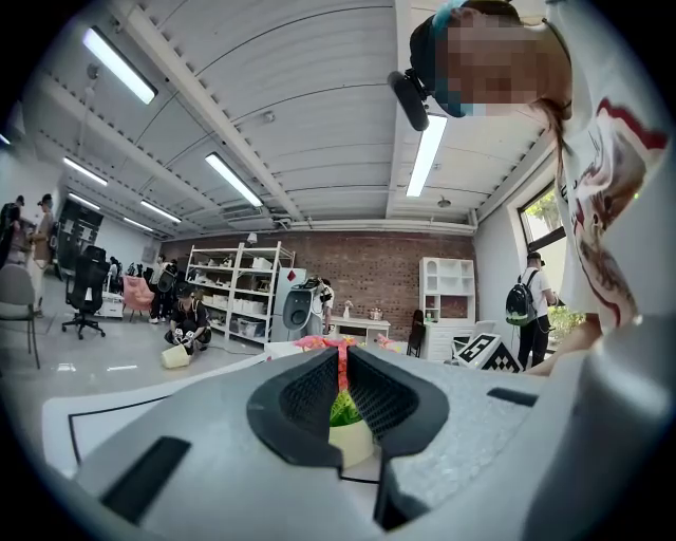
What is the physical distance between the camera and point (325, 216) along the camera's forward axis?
3684 millimetres

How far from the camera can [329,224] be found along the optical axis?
3224mm

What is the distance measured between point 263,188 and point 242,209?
0.807 m

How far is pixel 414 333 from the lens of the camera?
100.55 inches

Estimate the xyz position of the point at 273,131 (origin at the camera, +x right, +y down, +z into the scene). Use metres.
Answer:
(-0.851, -1.736, 1.581)

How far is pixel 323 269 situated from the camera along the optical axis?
338.1cm

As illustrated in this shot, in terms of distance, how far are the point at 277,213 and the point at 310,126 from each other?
87.44 inches

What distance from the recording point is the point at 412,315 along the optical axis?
2.853m

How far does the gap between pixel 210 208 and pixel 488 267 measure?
618.8cm

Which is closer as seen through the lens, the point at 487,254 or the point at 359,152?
the point at 359,152

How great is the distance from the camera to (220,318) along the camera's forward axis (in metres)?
3.141

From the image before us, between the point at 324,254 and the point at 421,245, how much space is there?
207.8cm

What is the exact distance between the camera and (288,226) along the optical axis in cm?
346.7

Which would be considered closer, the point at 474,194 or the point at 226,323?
the point at 474,194

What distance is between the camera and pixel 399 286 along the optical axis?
302.3cm

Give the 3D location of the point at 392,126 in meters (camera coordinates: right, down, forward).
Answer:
(0.603, -1.630, 1.434)

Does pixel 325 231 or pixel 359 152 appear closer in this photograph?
pixel 359 152
